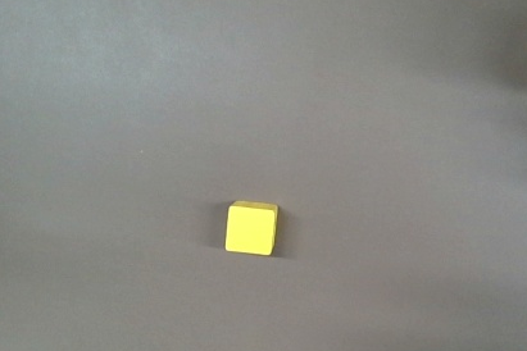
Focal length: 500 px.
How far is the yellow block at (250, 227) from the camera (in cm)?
53.9
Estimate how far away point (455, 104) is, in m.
0.552
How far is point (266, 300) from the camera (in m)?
0.592
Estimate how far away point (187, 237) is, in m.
0.582
